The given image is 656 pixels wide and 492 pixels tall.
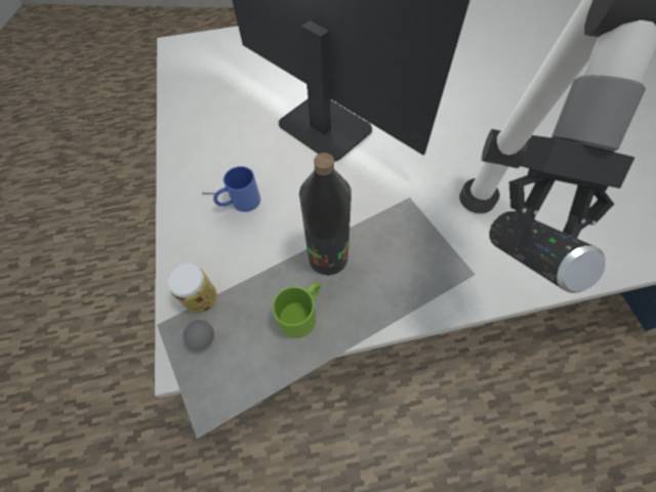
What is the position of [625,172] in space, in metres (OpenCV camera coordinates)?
(0.315, -0.078, 0.398)

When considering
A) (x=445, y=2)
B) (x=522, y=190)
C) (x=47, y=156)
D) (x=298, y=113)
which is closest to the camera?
(x=522, y=190)

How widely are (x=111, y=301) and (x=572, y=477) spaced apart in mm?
1854

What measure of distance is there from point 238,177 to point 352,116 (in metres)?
0.369

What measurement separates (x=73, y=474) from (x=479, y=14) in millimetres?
2091

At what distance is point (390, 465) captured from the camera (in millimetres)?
1285

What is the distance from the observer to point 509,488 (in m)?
1.246

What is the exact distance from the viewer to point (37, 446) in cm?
133.7

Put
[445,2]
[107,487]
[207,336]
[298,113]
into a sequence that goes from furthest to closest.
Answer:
[107,487], [298,113], [207,336], [445,2]

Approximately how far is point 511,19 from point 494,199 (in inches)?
31.19

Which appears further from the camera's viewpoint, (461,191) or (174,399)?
(174,399)

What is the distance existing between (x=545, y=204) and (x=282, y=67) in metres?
0.733

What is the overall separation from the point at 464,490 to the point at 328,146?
1193 millimetres

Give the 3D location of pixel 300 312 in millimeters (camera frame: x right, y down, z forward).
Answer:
(-55, 134, 764)

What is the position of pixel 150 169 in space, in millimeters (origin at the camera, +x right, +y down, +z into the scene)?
(-926, -398, 1957)

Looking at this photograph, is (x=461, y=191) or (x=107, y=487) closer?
(x=461, y=191)

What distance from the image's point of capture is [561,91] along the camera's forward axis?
21.49 inches

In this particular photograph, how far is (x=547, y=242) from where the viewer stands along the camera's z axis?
1.316 ft

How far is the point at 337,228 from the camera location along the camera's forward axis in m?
0.648

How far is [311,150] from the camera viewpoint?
98.5 cm

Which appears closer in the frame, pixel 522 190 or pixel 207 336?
pixel 522 190

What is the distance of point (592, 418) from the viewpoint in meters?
1.342

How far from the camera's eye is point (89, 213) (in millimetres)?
1828
